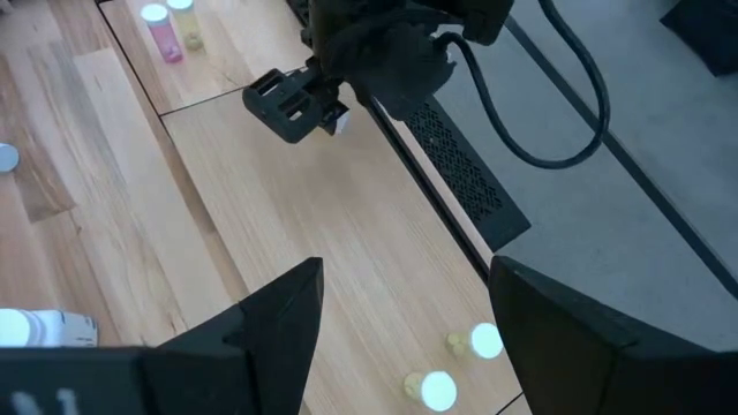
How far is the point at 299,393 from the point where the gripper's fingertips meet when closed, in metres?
0.04

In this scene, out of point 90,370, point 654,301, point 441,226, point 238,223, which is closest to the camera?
point 90,370

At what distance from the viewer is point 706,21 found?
1933 mm

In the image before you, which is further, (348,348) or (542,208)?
(542,208)

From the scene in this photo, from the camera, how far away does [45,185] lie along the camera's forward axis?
37.2 cm

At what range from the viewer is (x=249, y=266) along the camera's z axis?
34.1cm

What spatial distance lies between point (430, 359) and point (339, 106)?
0.24 m

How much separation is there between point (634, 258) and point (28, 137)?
1801 mm

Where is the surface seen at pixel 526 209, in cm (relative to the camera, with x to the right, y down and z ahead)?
(60.4, -0.3, 148.1)

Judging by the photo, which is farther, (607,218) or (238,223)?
(607,218)

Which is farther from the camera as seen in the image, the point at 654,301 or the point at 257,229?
the point at 654,301

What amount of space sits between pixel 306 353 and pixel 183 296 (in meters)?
0.32

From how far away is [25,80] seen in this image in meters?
0.41

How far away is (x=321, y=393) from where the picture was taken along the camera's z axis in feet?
1.02

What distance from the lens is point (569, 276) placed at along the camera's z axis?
55.31 inches

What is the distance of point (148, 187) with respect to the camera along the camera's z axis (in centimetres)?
39.1

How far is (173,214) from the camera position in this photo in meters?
0.39

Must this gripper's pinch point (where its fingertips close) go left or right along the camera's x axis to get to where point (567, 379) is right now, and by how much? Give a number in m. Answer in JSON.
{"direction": "right", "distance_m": 0.025}

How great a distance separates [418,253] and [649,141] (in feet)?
6.21

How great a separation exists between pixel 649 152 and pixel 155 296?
2044mm

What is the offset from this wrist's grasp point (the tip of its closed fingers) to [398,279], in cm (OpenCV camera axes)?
(1.3, 4.8, 25.0)

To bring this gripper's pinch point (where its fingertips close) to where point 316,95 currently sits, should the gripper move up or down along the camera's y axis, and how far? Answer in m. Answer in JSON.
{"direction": "up", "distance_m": 0.107}

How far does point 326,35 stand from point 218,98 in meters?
0.19

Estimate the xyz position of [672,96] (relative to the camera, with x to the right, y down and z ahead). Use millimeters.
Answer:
(1525, -581, 1890)

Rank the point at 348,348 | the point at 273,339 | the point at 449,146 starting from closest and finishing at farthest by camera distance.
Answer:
the point at 273,339, the point at 348,348, the point at 449,146

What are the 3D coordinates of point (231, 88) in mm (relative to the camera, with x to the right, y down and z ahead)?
(-174, -148, 454)

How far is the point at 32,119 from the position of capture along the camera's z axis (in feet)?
1.29
